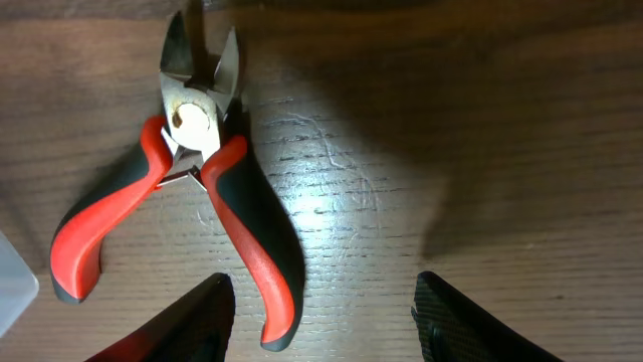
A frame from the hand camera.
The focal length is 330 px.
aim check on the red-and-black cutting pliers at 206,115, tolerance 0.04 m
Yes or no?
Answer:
no
